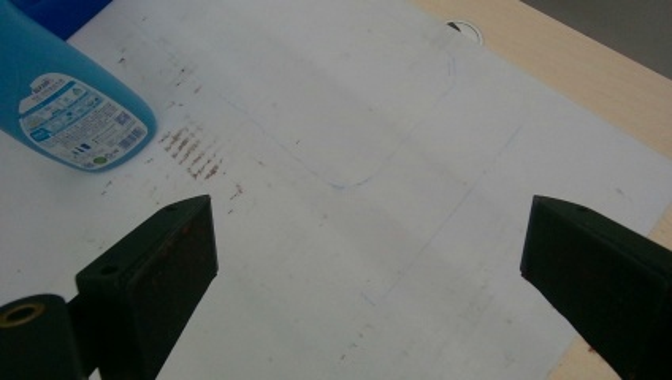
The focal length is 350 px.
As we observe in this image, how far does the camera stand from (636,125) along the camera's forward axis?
0.298m

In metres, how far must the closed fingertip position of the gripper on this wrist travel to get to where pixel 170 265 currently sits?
0.061

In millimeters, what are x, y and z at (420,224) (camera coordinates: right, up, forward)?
(71, -29, 288)

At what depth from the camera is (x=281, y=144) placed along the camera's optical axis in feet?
1.062

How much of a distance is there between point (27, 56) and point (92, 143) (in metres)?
0.087

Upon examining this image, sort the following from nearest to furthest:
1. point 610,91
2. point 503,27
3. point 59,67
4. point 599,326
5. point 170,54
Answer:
1. point 599,326
2. point 59,67
3. point 610,91
4. point 503,27
5. point 170,54

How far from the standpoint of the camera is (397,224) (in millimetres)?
290

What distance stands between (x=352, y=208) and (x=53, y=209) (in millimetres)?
288

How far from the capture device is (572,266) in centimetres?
7.7

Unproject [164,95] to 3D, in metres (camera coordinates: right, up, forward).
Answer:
(-0.177, 0.097, 0.355)

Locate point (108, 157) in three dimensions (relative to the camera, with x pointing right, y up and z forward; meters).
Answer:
(-0.208, 0.029, 0.314)

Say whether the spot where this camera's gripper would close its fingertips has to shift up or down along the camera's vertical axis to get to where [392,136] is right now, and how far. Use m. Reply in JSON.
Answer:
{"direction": "up", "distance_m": 0.054}

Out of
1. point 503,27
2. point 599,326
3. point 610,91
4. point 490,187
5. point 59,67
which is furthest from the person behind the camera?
point 503,27

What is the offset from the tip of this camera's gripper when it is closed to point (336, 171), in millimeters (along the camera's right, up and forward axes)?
(-8, 22, 197)

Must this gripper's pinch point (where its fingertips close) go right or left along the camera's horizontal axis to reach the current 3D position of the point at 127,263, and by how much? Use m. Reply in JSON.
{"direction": "left", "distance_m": 0.046}

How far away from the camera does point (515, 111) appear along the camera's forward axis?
1.015 feet

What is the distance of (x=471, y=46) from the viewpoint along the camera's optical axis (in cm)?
33.4

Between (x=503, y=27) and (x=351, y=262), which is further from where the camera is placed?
(x=503, y=27)

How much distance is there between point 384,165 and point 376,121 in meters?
0.045

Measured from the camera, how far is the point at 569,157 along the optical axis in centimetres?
29.1

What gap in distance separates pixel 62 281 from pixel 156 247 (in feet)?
1.074

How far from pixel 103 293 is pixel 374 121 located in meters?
0.286

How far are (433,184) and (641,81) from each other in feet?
0.710

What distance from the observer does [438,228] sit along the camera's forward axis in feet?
0.936

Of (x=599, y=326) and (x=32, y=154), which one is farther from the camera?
(x=32, y=154)

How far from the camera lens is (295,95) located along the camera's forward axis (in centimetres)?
33.8

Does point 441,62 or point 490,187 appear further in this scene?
point 441,62
